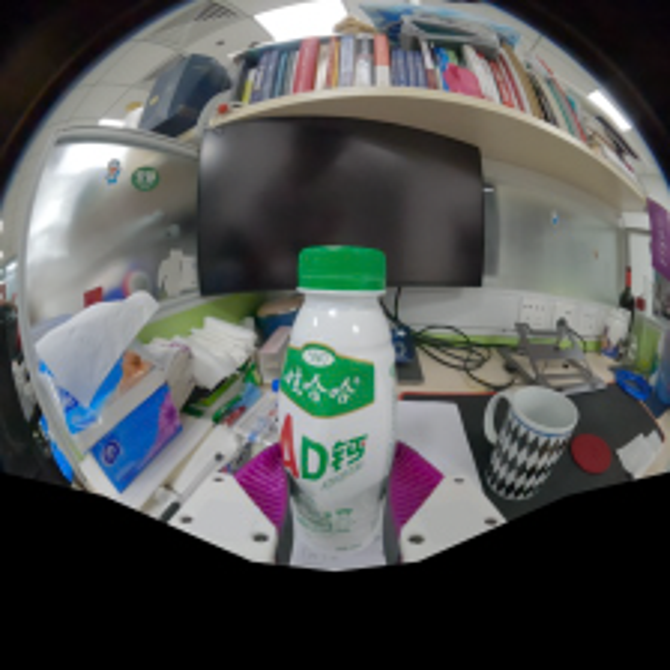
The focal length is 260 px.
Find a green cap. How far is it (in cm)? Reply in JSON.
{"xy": [345, 270], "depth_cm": 8.8}
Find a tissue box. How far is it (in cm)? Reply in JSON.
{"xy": [127, 429], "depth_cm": 17.6}
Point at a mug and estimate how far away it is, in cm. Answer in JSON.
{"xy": [530, 438], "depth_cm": 15.8}
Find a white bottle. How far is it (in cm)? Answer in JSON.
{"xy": [333, 411], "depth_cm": 8.9}
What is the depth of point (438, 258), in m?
0.463
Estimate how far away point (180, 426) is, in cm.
26.5
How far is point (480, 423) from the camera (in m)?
0.304
